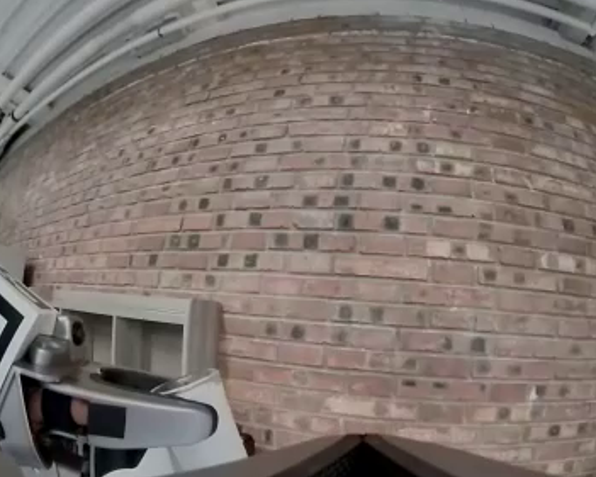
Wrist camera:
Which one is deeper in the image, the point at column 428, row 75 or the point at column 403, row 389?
point at column 428, row 75
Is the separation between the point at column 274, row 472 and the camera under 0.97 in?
No.
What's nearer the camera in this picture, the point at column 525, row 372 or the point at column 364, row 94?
point at column 525, row 372
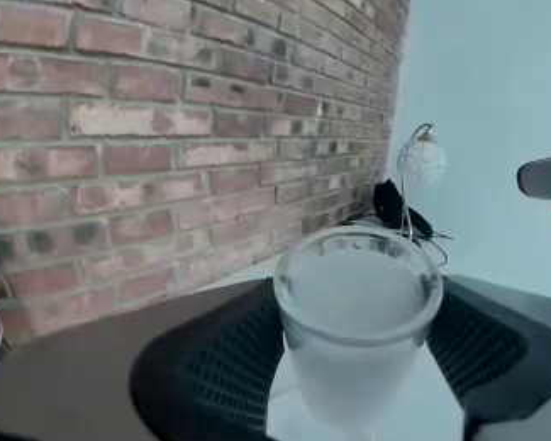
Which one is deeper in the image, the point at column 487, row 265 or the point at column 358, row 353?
point at column 487, row 265
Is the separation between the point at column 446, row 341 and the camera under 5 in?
Yes.
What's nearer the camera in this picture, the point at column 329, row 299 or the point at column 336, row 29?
point at column 329, row 299
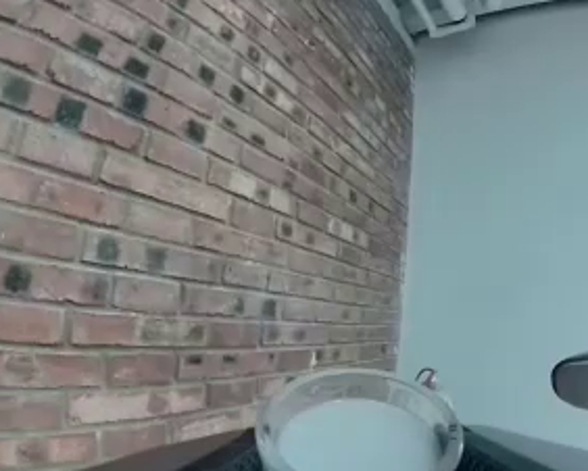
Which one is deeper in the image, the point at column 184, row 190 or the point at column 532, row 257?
point at column 532, row 257
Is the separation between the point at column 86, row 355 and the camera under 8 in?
No.
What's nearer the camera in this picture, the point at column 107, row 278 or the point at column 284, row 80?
point at column 107, row 278
